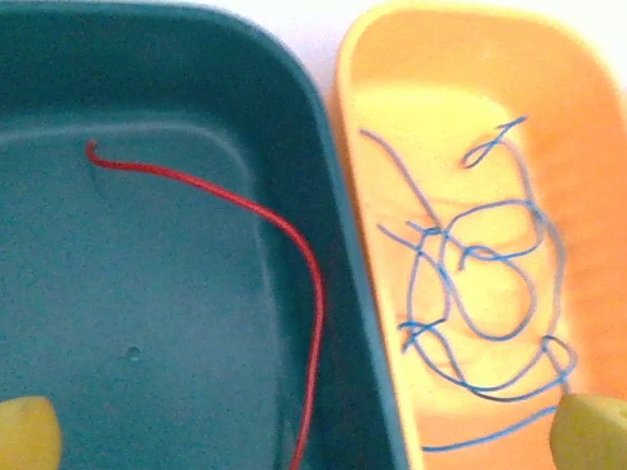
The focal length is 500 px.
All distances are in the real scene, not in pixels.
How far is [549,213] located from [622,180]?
4.6cm

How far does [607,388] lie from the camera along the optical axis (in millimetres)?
270

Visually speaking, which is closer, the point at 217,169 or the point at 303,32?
the point at 217,169

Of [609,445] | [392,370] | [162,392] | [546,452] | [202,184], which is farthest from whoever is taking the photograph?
[546,452]

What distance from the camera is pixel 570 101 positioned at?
0.280 m

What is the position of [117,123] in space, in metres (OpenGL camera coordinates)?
(-0.090, 0.051, -0.225)

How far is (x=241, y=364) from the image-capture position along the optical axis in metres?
0.221

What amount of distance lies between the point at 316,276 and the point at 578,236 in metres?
0.169

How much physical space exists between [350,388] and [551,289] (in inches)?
6.32

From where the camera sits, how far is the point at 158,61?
0.202m

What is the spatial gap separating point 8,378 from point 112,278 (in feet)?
0.178

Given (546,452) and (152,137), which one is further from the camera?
(546,452)

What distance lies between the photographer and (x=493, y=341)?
0.270m

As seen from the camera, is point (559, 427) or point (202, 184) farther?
point (202, 184)

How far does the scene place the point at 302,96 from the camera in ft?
0.645

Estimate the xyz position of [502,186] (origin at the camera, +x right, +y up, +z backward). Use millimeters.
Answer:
(112, 29, -299)

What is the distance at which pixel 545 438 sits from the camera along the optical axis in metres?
0.267

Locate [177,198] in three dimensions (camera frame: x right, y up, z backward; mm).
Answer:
(-63, 17, -229)

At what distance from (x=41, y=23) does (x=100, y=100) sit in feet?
0.157

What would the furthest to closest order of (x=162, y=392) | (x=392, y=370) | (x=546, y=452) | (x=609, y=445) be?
(x=546, y=452) > (x=162, y=392) > (x=392, y=370) > (x=609, y=445)

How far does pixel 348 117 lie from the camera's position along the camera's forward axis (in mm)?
199

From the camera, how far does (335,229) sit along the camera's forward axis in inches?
7.49

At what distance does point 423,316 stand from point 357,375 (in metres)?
0.085
